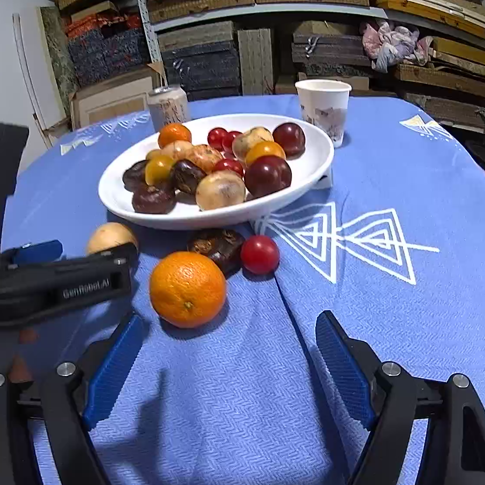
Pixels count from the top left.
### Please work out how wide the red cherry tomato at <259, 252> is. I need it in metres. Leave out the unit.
0.026

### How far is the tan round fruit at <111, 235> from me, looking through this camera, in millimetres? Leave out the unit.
203

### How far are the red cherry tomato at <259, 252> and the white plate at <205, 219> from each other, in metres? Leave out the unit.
0.043

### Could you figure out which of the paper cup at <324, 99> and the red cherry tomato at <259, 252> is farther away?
paper cup

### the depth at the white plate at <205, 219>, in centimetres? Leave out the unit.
18.7

